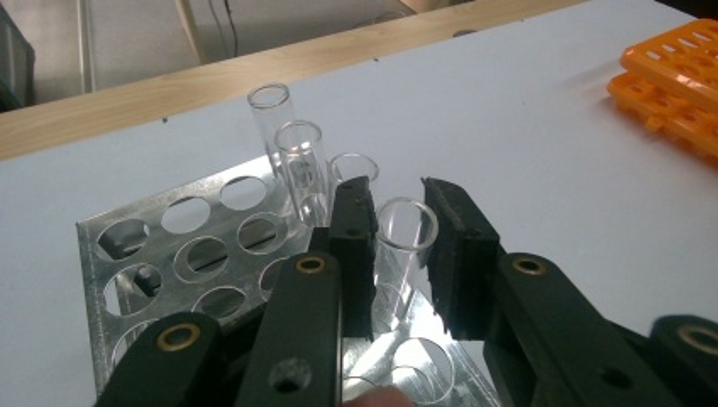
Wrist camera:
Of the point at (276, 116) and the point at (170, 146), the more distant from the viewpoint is the point at (170, 146).
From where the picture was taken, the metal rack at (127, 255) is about 0.14 m away.
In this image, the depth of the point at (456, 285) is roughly 0.08 m.
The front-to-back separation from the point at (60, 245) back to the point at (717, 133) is 0.05 m.
